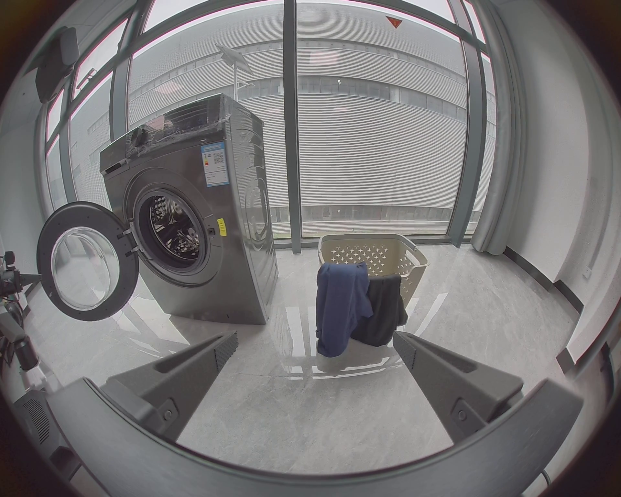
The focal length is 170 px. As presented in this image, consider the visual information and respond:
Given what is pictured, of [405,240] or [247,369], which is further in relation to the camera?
[405,240]

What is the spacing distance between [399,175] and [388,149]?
0.23 m

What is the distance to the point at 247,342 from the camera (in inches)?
25.00

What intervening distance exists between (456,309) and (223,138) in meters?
1.24

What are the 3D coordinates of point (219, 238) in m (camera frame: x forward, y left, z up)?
(0.484, 0.286, 0.029)

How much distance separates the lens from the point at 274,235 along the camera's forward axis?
4.436 feet

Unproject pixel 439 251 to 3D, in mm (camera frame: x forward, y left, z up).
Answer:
(1251, -1125, -33)

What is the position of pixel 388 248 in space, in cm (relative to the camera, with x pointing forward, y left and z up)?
(72.6, -35.8, -0.2)

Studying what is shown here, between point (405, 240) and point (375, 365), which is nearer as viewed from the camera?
point (375, 365)

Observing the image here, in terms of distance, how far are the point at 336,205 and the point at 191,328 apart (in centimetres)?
121.5

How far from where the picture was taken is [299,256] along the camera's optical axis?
1.24 meters

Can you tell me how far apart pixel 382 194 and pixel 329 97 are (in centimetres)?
80.7

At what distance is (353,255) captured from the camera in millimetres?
745

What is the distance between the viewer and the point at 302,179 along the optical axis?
115.1cm

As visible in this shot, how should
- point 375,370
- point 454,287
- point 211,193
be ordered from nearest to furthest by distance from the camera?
point 211,193
point 375,370
point 454,287

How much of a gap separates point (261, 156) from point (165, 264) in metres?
0.60

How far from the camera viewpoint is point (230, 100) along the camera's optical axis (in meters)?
0.32

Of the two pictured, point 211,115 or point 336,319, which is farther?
point 336,319

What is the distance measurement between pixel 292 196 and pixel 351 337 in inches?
34.38

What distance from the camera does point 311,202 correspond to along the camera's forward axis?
1.24 meters

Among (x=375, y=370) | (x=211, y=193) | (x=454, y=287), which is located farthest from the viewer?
(x=454, y=287)

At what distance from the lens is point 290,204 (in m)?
1.09

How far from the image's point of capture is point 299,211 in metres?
1.14
